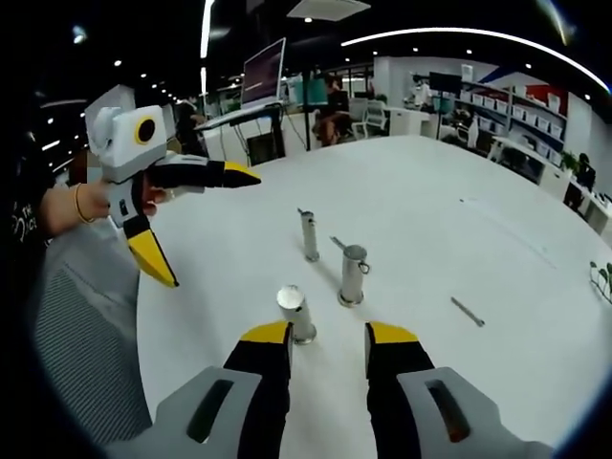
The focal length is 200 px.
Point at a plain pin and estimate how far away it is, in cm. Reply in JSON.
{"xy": [295, 314], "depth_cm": 13.0}
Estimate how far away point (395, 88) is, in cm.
399.5
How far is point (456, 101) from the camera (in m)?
3.281
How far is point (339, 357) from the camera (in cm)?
15.1
